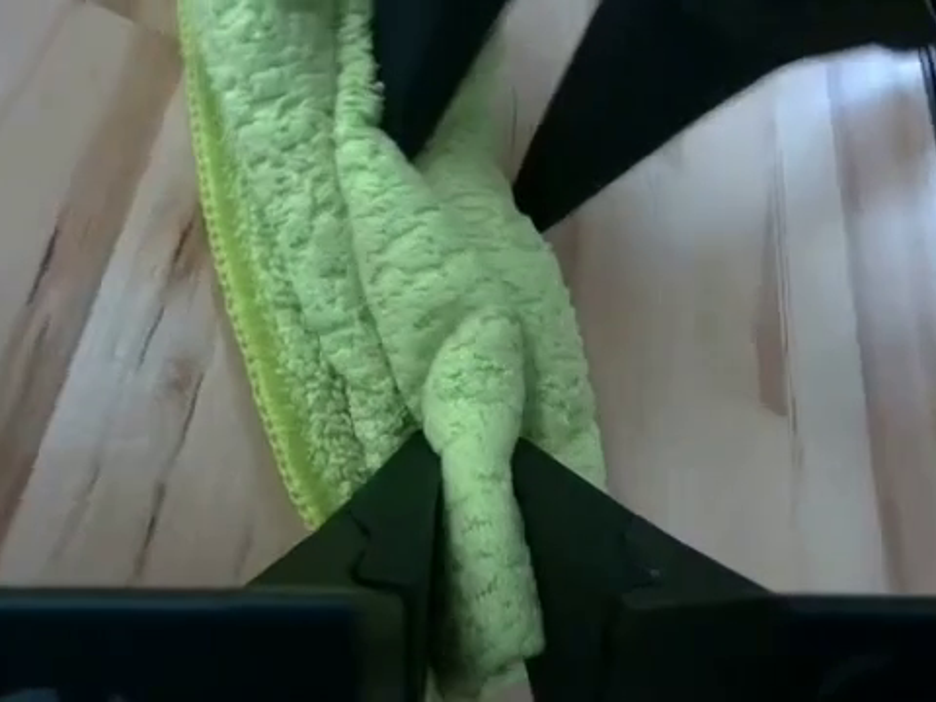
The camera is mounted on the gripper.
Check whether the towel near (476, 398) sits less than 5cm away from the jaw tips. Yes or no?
yes

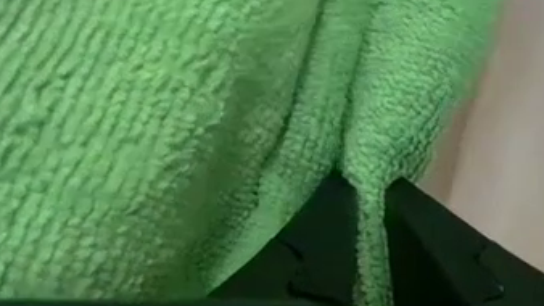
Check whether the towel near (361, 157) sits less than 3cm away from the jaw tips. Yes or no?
yes

